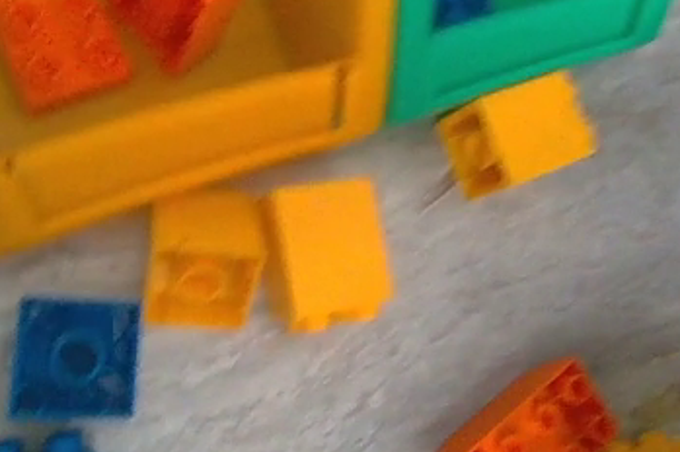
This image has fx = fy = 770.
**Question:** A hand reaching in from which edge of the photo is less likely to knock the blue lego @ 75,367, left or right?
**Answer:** right

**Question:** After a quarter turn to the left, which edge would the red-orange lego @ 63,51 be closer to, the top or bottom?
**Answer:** bottom

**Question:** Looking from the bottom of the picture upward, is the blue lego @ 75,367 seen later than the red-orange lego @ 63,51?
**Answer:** no

